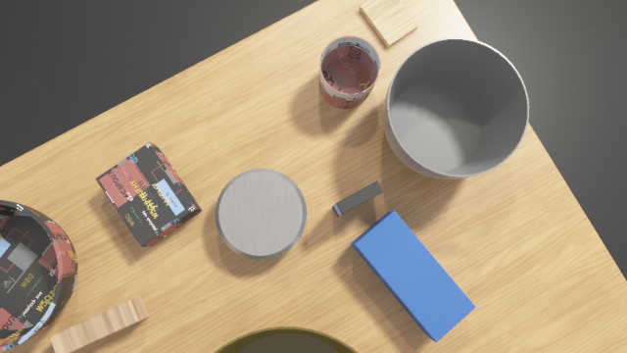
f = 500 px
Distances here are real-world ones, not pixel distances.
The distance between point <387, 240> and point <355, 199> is 52 millimetres.
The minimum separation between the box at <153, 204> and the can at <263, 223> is 17 millimetres.
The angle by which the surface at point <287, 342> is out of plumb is 90°.
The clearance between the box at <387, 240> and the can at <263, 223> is 47 millimetres.
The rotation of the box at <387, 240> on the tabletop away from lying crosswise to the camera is 50°.
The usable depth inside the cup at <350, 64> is 52 millimetres.
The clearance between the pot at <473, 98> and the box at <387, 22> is 44 millimetres.
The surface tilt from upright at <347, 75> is 90°.
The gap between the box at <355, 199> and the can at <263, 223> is 25 millimetres.
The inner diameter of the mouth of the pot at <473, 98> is 118 millimetres.
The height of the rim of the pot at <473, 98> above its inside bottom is 77 millimetres.
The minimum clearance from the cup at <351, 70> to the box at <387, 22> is 31 millimetres.
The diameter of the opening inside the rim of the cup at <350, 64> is 54 millimetres.
